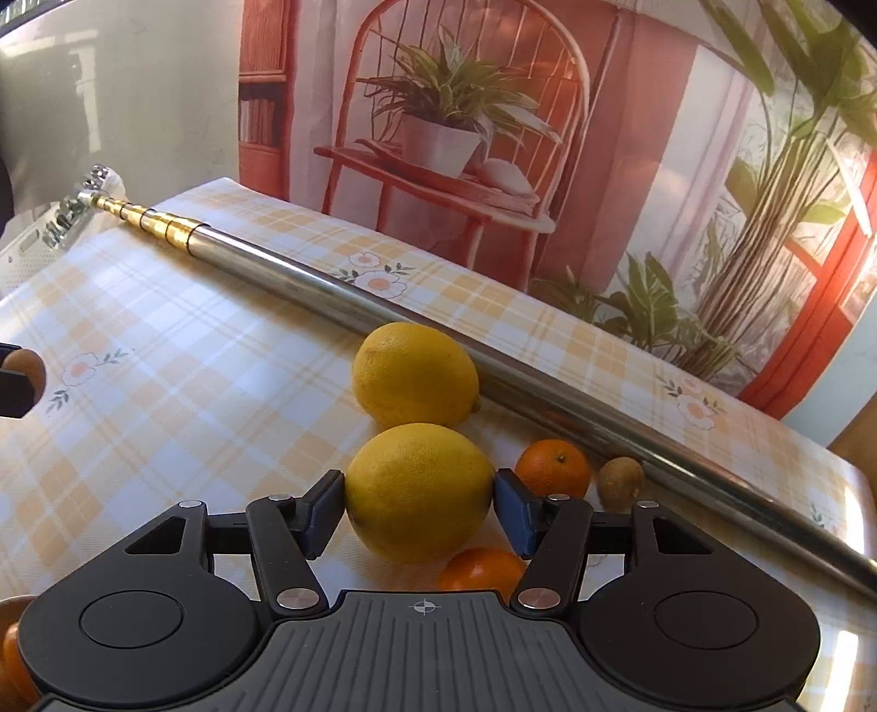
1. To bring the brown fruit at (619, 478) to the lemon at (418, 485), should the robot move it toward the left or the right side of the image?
left
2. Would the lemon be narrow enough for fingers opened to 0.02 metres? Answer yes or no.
no
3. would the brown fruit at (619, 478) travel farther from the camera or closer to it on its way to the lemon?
closer
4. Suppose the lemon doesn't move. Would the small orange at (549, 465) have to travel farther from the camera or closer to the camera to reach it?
closer
